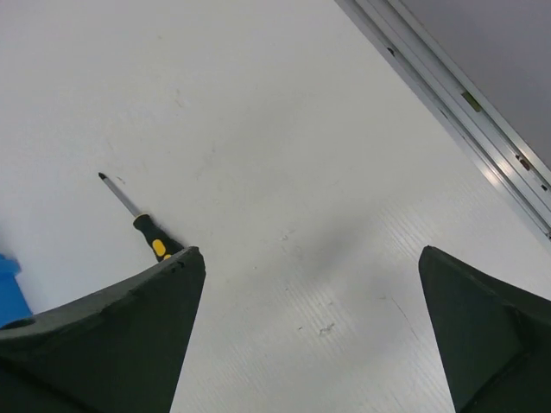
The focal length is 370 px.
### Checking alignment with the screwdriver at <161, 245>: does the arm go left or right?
left

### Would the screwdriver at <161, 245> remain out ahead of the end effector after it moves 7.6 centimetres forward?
yes

